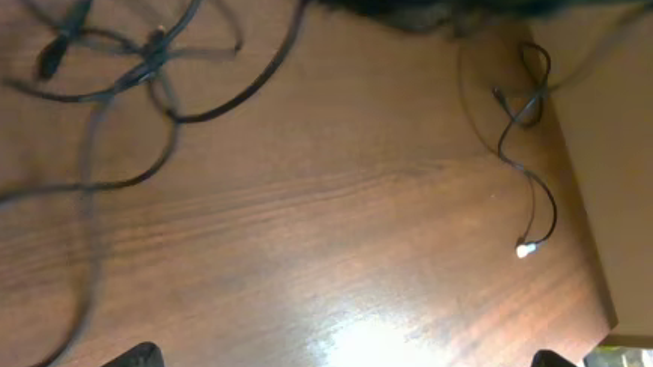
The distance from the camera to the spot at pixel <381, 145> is 25.0 inches.
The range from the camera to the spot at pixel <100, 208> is 16.9 inches.
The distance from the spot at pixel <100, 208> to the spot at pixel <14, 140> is 3.2 inches.
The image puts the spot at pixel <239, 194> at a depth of 19.9 inches.
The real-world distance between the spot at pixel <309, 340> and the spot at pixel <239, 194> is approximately 6.7 inches.
